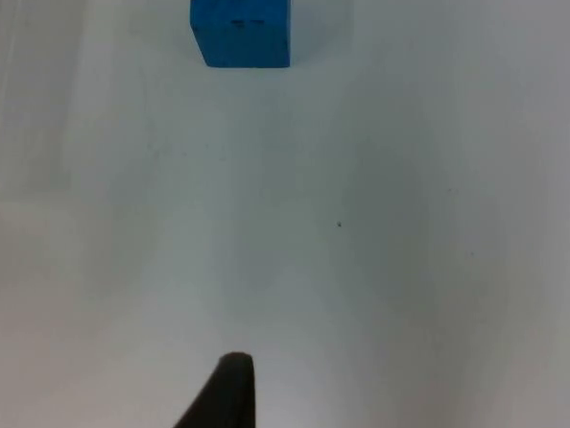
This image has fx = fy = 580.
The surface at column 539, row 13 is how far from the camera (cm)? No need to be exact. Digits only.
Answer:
35
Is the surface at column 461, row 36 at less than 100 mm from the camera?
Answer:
No.
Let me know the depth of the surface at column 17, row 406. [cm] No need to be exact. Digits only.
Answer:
32
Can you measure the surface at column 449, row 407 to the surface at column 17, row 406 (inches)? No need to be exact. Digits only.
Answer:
9
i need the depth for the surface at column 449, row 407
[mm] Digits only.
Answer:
309
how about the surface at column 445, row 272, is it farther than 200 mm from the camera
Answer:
Yes.
